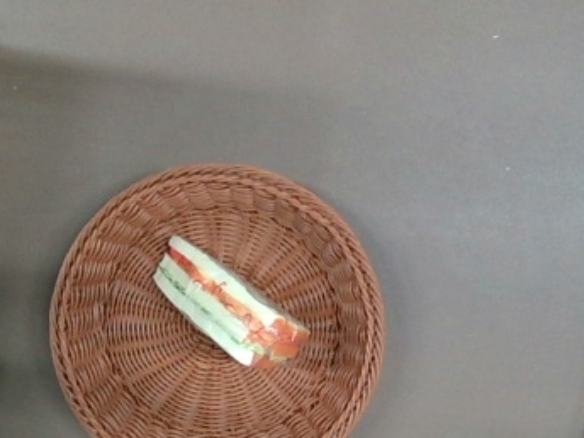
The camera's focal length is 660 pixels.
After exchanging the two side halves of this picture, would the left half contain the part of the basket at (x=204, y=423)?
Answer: No
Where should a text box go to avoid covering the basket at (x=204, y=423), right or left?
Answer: Right
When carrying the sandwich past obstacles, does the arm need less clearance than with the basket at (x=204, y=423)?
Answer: Yes
